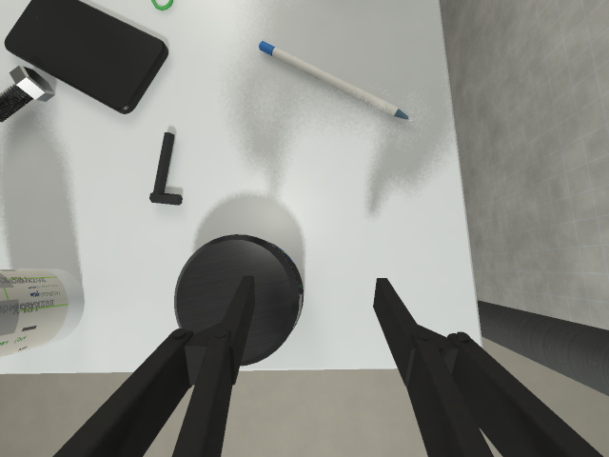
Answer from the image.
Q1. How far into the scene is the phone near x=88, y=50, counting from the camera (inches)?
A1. approximately 10.1 in

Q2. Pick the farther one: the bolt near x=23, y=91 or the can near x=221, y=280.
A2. the bolt

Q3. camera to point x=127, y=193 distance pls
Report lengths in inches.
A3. approximately 9.6 in

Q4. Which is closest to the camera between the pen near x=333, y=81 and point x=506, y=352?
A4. the pen near x=333, y=81

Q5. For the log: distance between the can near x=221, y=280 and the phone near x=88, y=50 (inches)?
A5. approximately 9.6 in

